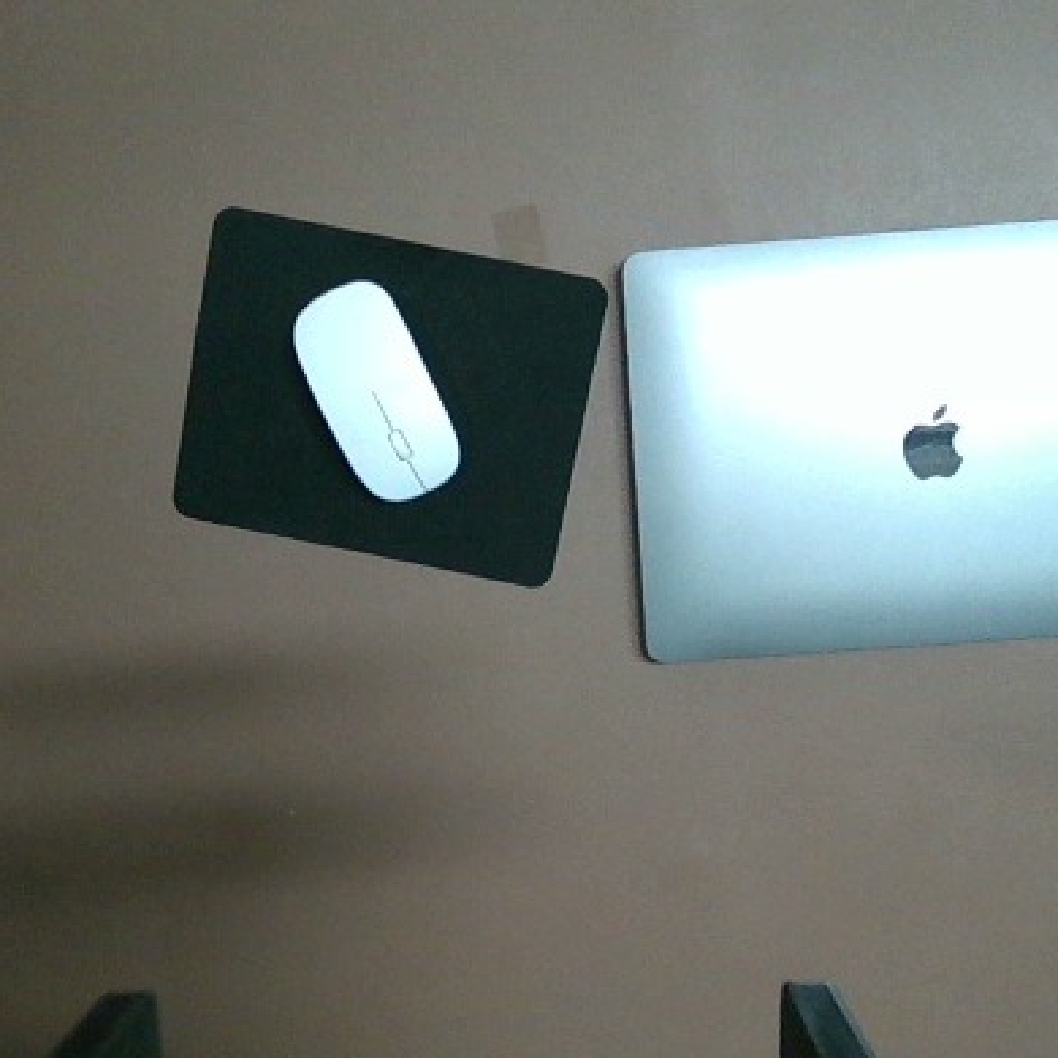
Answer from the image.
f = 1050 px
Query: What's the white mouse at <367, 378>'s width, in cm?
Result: 5.6 centimeters.
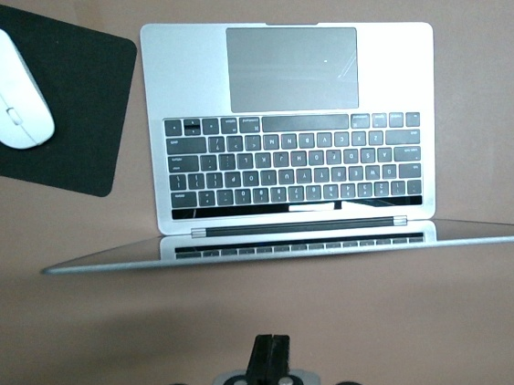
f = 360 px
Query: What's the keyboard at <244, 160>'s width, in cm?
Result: 9.1 centimeters.
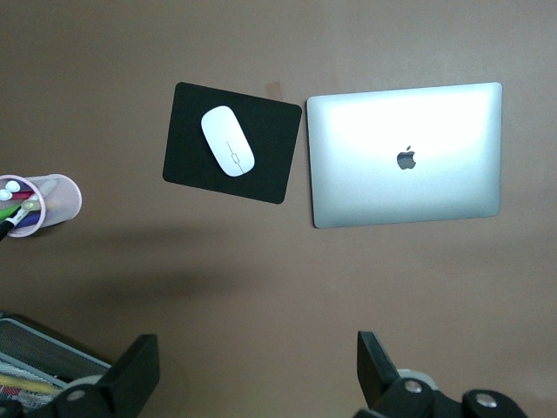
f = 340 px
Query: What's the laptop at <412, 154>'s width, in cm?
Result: 21.0 centimeters.
